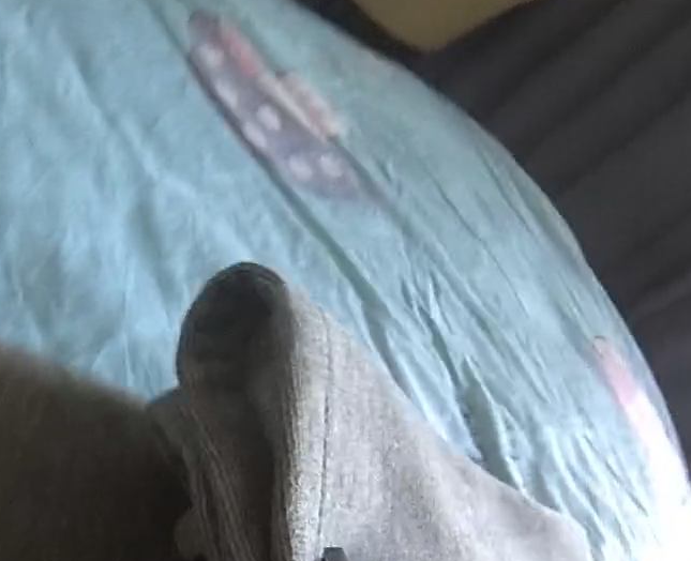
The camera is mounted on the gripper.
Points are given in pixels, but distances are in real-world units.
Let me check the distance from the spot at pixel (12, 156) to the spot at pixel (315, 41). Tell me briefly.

Roughly 14.1 inches.

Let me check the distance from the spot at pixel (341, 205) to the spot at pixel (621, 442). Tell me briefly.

Roughly 10.5 inches.

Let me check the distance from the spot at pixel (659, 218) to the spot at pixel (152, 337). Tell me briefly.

Roughly 49.2 inches.

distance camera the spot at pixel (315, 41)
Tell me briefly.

Estimated at 22.6 inches.

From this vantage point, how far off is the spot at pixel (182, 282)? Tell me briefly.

11.2 inches.

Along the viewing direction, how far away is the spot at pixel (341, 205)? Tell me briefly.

Roughly 17.2 inches.

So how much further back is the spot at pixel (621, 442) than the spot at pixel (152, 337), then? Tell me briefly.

Looks like 11.0 inches.

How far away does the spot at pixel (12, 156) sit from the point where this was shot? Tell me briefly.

About 10.1 inches.

